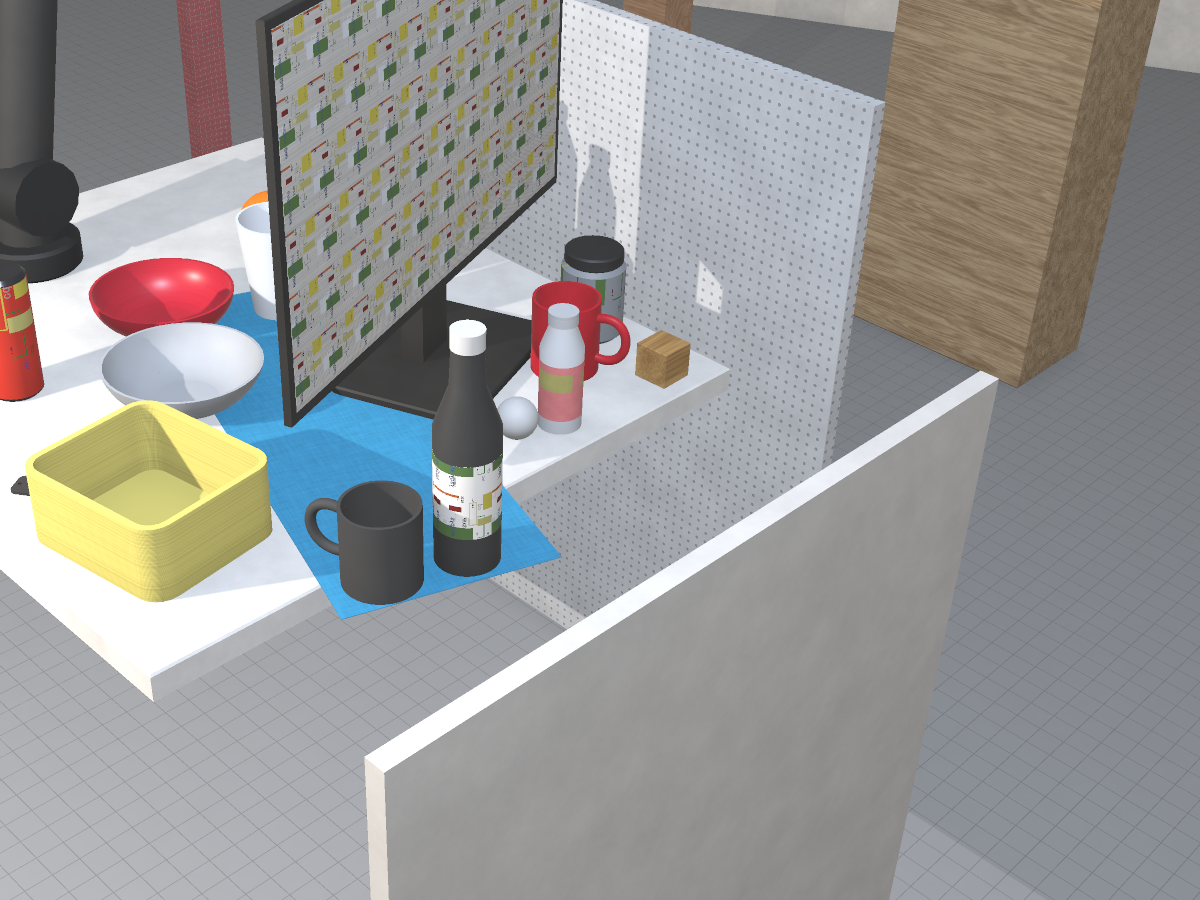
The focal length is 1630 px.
1. Find the distance between the ball @ column 518, row 417 and the camera. Roughly is fine.
~1.6m
2. Out of the spot at column 1170, row 410 and the bowl @ column 183, row 367, which is closer in?
the bowl @ column 183, row 367
3. Tell me which of the spot at column 717, row 135 and the spot at column 1086, row 349 sits nearer to the lens.
the spot at column 717, row 135
4. Which one's further back, the spot at column 531, row 46 or the spot at column 148, row 501?
the spot at column 531, row 46
5. Answer this for the image: the monitor @ column 399, row 183 closer to the camera than the spot at column 454, row 285?
yes
6. Using depth, how far is the monitor @ column 399, row 183 from the bowl @ column 183, row 367? Roughly is fine.
~0.3m
